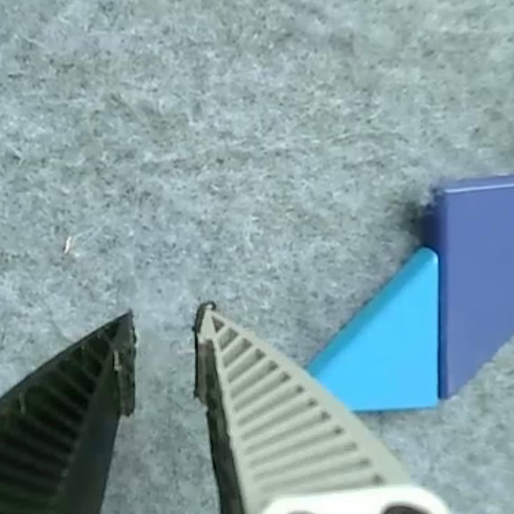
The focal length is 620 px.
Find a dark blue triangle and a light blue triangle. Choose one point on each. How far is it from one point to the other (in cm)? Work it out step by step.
Dark blue triangle: pixel (511, 235), depth ≈ 12.6 cm
Light blue triangle: pixel (380, 364), depth ≈ 13.2 cm
Difference across the image ≈ 3.7 cm
Depth difference = 13.2 − 12.6 = 0.6 cm
Total distance = √(difference across the image² + depth difference²) = √(3.7² + 0.6²) = 3.7 cm
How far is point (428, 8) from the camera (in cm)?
12.7
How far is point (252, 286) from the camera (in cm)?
13.9
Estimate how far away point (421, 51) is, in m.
0.129
